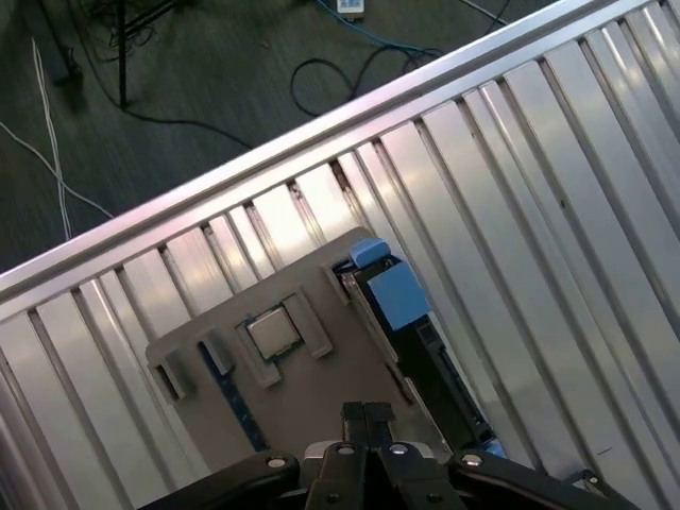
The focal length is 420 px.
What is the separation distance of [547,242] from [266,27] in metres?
1.139

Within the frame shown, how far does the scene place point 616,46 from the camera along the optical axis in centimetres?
36.3

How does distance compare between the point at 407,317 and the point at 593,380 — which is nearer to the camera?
the point at 407,317

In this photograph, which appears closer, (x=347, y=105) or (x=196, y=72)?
(x=347, y=105)

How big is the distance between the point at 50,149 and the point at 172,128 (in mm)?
358

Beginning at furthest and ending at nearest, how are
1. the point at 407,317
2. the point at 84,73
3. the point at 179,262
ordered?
the point at 84,73 > the point at 179,262 > the point at 407,317

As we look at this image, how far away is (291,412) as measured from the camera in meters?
0.339

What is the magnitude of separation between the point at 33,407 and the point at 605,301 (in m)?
0.487

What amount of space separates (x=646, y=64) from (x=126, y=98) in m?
1.241

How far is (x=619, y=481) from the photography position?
1.152ft

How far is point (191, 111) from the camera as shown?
119.9 cm

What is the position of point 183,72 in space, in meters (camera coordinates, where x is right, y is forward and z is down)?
(-0.442, 1.199, -0.536)

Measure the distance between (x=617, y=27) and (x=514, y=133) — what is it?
0.432 feet

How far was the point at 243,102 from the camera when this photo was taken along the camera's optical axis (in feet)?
3.944

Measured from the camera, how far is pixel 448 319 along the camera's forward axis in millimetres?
354

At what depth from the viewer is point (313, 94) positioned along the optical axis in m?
1.208

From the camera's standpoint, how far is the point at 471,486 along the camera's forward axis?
10.6 centimetres

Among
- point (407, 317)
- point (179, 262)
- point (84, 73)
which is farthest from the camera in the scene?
point (84, 73)

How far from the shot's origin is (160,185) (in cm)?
119.6

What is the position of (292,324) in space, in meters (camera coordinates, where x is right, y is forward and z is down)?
(-0.036, 0.337, 0.052)

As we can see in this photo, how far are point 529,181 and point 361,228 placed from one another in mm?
151

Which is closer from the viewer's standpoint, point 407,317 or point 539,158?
point 407,317

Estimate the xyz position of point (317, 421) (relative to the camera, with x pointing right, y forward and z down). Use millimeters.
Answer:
(-16, 339, 130)
